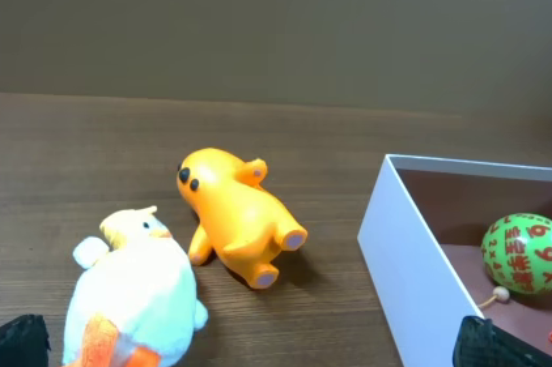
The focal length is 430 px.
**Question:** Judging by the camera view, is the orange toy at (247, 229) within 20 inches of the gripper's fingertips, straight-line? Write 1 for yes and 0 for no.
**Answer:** 1

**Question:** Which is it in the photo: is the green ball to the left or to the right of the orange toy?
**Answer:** Right

